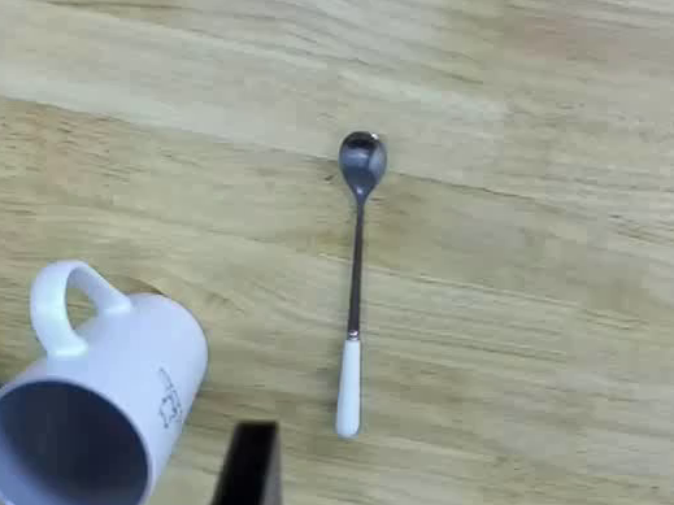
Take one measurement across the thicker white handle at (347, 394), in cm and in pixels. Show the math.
Physical size ≈ 5.8 cm
Endpoints: (347, 436), (348, 339)
Size in pixels = √((348 - 347)² + (436 - 339)²) = 97 px
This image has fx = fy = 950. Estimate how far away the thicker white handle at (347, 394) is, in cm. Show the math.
Distance from the camera = focal length × physical size / size in pixels = 950 × 5.8 / 97 = 56.8 cm
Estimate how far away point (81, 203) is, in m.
0.519
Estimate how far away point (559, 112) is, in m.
0.471
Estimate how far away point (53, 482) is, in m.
0.472
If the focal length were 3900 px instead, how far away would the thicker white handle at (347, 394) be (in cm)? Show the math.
Distance from the camera = focal length × physical size / size in pixels = 3900 × 5.8 / 97 = 233.2 cm
